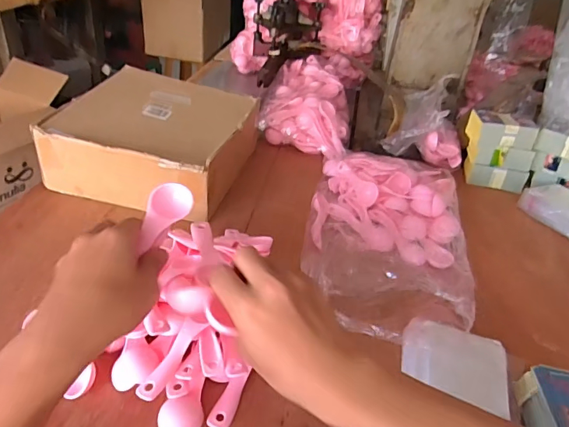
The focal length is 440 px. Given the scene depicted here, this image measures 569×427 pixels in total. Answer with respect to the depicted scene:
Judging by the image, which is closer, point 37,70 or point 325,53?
point 325,53

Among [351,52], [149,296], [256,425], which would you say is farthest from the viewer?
[351,52]

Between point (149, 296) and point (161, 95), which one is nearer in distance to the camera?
point (149, 296)

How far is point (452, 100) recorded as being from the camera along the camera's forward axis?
3.666 feet

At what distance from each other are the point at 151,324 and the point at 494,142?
2.138 ft

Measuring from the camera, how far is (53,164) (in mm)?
660

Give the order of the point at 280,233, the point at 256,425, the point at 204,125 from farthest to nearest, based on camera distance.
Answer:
1. the point at 204,125
2. the point at 280,233
3. the point at 256,425

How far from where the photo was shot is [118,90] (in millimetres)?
753

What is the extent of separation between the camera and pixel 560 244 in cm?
68.5

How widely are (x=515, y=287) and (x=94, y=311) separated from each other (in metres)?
0.53

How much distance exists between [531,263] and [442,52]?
2.081 ft

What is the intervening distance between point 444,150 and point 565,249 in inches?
10.38

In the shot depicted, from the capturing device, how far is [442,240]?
63.2cm

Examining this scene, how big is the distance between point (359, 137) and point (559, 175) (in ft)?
1.30

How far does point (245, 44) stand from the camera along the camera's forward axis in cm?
126.5

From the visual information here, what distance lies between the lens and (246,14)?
51.29 inches

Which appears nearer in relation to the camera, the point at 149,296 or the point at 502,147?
the point at 149,296

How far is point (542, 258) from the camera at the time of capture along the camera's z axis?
0.65 m

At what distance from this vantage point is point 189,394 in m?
0.40

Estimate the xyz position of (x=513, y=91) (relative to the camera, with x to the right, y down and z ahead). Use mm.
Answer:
(472, -252, 917)

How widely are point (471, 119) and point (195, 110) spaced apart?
1.614ft

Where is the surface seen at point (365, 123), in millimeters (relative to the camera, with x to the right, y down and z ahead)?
(194, -214, 1060)

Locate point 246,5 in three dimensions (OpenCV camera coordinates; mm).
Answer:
(-110, -610, 1303)
